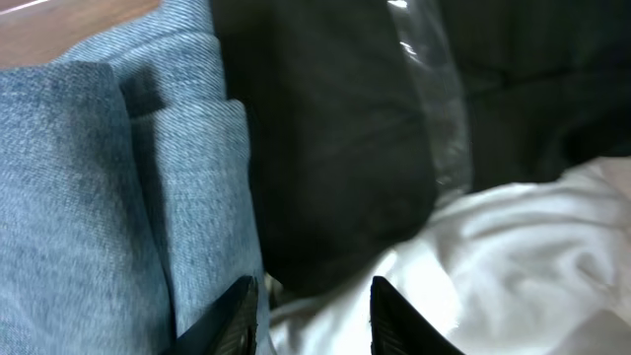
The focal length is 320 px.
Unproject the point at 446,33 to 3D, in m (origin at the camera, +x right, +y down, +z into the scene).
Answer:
(0.081, -0.091, 0.198)

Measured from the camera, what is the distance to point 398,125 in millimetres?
198

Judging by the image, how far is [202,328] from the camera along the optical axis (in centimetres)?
6.3

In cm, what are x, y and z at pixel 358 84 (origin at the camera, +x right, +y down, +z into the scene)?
(2.6, -5.8, 19.7)

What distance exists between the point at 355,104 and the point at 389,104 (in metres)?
0.022

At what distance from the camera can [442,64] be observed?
0.200 metres

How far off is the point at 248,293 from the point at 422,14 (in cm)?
19.0

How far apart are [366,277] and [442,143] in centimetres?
9.6

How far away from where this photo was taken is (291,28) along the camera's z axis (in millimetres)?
193

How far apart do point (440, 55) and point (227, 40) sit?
0.430 feet

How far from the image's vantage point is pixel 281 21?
193 mm

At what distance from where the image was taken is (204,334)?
61 mm

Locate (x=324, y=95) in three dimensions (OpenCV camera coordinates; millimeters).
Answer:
(5, -50, 194)

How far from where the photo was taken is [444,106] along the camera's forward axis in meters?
0.202

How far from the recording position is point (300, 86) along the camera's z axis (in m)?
0.194

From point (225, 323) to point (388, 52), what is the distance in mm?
184

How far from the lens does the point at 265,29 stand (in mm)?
192

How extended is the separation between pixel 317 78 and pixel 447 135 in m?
0.089
